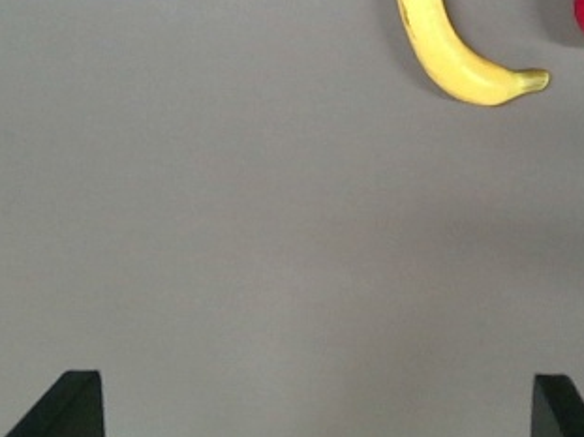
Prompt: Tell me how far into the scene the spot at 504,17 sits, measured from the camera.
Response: 570mm

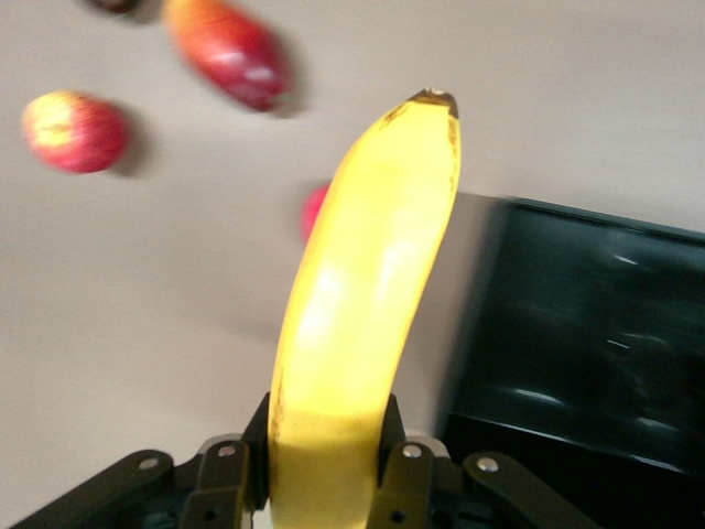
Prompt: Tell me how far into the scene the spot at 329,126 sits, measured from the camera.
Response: 388mm

